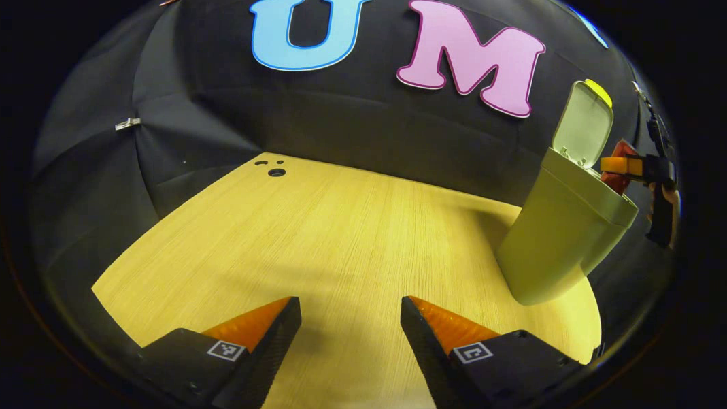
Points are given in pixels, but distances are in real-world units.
- est. distance pixel (385,228) to pixel (340,293): 8.0 inches
- pixel (340,293) observed depth: 12.2 inches
- distance camera to pixel (385,228): 18.4 inches
